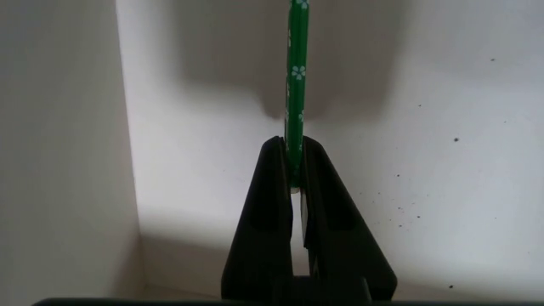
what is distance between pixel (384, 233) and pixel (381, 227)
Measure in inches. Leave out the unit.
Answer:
0.2
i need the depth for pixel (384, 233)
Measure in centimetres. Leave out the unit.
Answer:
16.3
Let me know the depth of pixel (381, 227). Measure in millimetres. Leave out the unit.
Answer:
161
